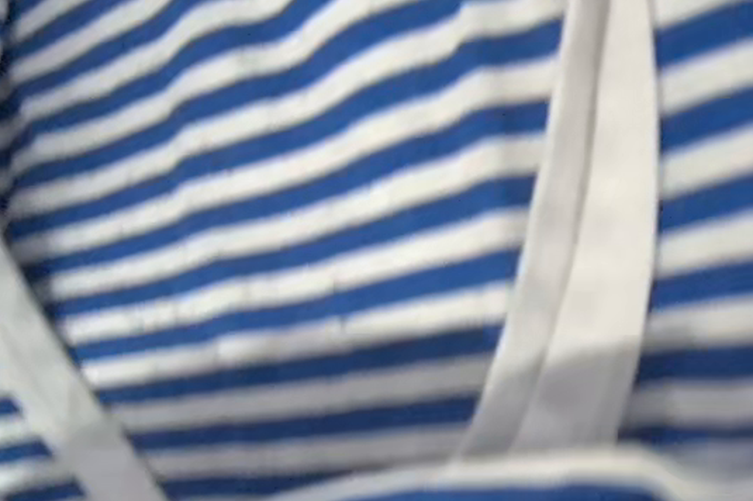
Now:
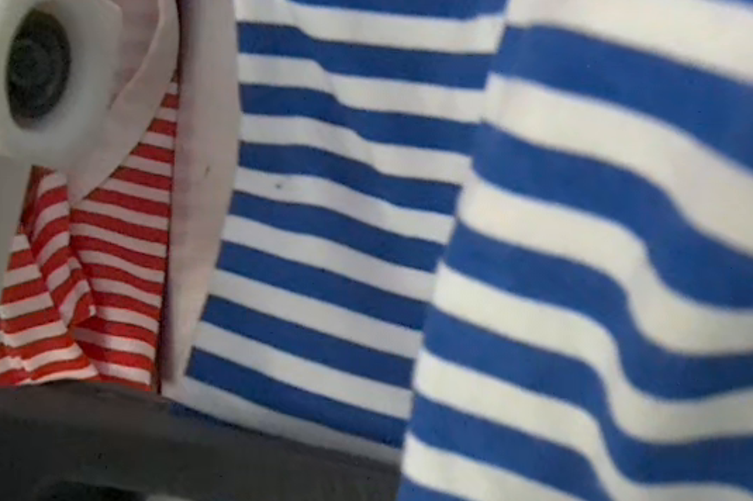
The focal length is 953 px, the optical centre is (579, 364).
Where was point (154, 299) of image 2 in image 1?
out of view
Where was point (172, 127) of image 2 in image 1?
out of view
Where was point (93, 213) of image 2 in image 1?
out of view
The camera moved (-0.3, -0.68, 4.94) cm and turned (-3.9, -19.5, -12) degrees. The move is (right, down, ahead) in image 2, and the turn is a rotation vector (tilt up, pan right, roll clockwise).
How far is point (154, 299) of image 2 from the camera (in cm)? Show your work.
Match in image 1: out of view, so can't triangulate
Depth by eye ≈ 33.5 cm
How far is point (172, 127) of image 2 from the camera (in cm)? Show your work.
Match in image 1: out of view, so can't triangulate
Depth by eye ≈ 33.7 cm
